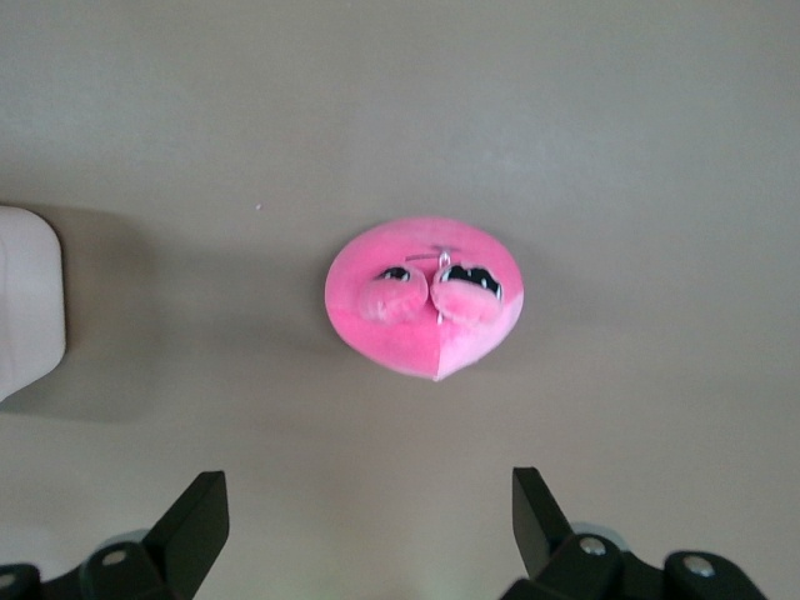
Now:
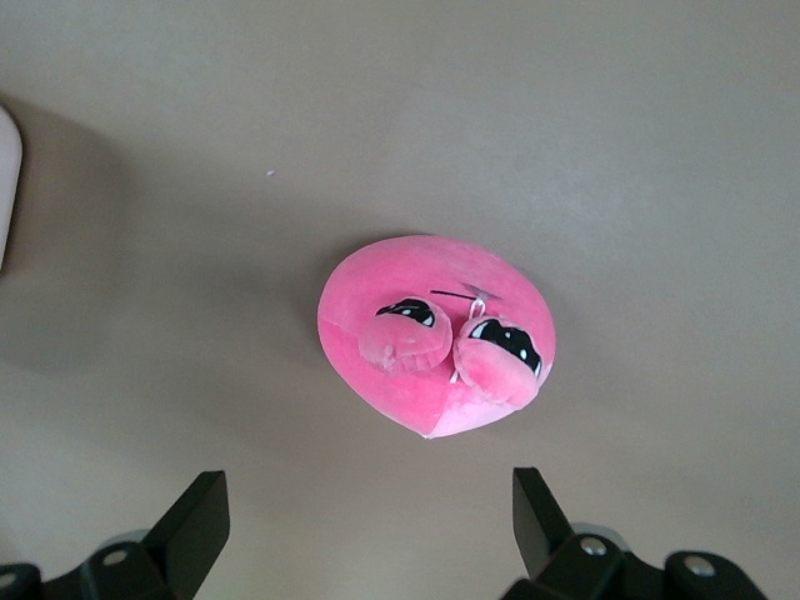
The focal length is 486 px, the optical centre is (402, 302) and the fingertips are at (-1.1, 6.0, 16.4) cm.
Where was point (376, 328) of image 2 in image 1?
[368, 292]
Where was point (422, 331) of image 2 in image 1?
[402, 285]
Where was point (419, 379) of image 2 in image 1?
[414, 328]
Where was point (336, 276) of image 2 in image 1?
[333, 271]
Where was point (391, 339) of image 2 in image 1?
[380, 296]
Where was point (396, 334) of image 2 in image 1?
[383, 292]
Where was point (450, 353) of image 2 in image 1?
[429, 297]
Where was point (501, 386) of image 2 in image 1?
[471, 309]
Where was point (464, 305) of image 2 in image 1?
[434, 262]
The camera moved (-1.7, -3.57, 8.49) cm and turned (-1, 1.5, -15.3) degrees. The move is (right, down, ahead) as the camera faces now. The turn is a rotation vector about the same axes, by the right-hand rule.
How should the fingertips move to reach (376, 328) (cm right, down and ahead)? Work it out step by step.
In image 1: (368, 292)
Lens distortion: small
With the camera's turn undone = (368, 292) rotated by (1, -1.5, 15.3) degrees = (360, 273)
Disparity in y = 273 - 328 = -55 px
Pixels from centre = 273 - 302 = -29 px
Depth = (focal length * move down - pixels from centre * move ahead) / disparity = (486 * (-3.57) - (-29) * 8.49) / (-55) = (-1735.02 - (-246.21)) / (-55) = -1488.81 / (-55) = 27.1 cm
Right of the camera = (x - centre x) * depth / focal length = (376 - 402) * 27.1 / 486 = -1.4 cm
Down from the camera = (y - centre y) * depth / focal length = (328 - 302) * 27.1 / 486 = 1.4 cm
From the fingertips = (right, down, depth) - fingertips = (-1.4, 1.4, 27.1) - (-1.1, 6.0, 16.4) = (-0.3, -4.6, 10.7) cm
Between the fingers? no
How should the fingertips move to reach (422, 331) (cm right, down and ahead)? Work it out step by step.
In image 1: (402, 285)
Lens distortion: small
With the camera's turn undone = (402, 285) rotated by (1, -1.5, 15.3) degrees = (395, 276)
Disparity in y = 276 - 331 = -55 px
Pixels from centre = 276 - 302 = -26 px
Depth = (focal length * move down - pixels from centre * move ahead) / disparity = (486 * (-3.57) - (-26) * 8.49) / (-55) = (-1735.02 - (-220.74)) / (-55) = -1514.28 / (-55) = 27.5 cm
Right of the camera = (x - centre x) * depth / focal length = (422 - 402) * 27.5 / 486 = 1.1 cm
Down from the camera = (y - centre y) * depth / focal length = (331 - 302) * 27.5 / 486 = 1.6 cm
From the fingertips = (right, down, depth) - fingertips = (1.1, 1.6, 27.5) - (-1.1, 6.0, 16.4) = (2.2, -4.4, 11.1) cm
Between the fingers? no
